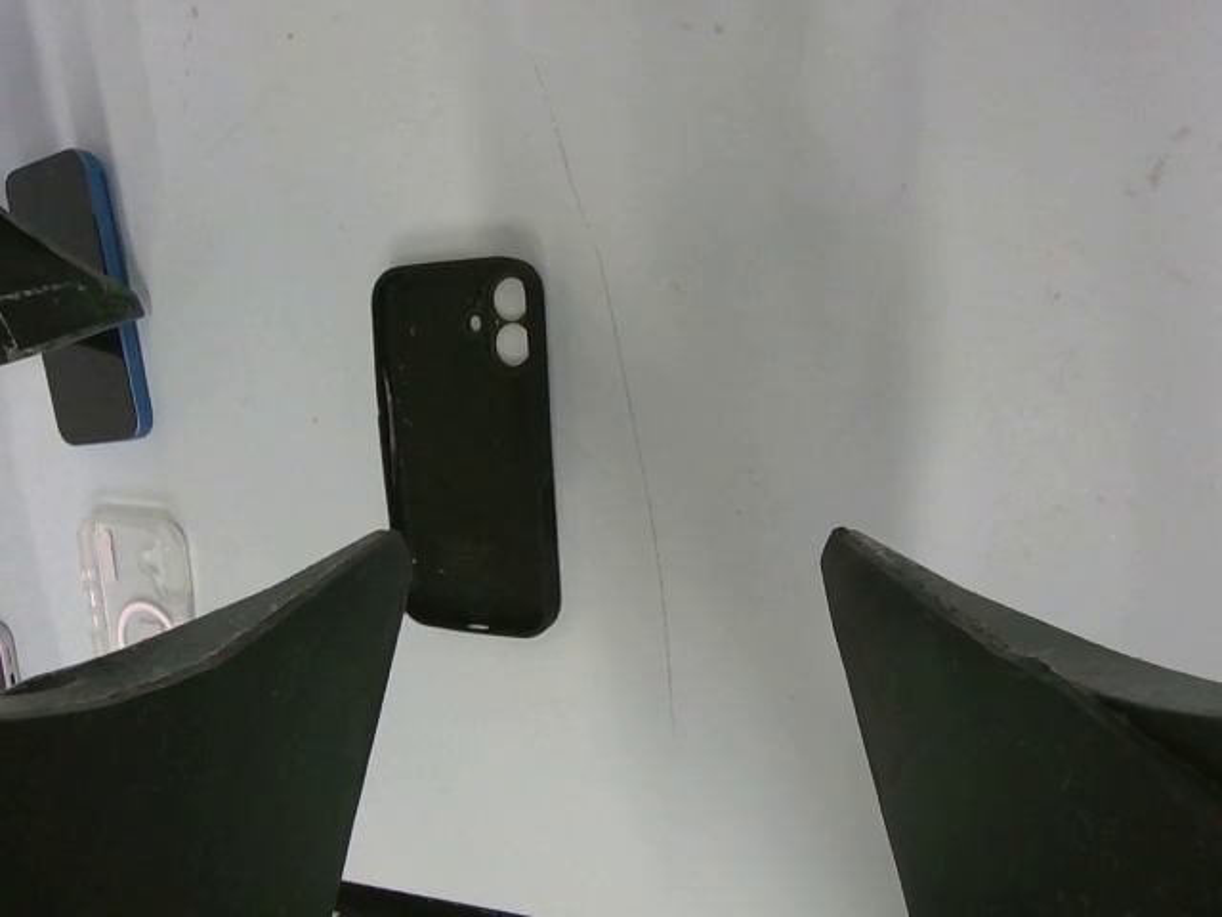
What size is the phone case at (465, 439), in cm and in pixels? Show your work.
Actual span ≈ 15.3 cm
Edge pixels: (456, 262), (476, 630)
Span in pixels = √((476 − 456)² + (630 − 262)²) = 369 px
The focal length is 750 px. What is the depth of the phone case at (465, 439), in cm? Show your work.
Distance from the camera = focal length × actual span ÷ span in pixels = 750 × 15.3 ÷ 369 = 31.1 cm
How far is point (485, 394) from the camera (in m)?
0.301
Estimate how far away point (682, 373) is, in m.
0.270
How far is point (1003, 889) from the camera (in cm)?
8.3
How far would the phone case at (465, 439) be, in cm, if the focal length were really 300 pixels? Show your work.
Distance from the camera = focal length × actual span ÷ span in pixels = 300 × 15.3 ÷ 369 = 12.4 cm
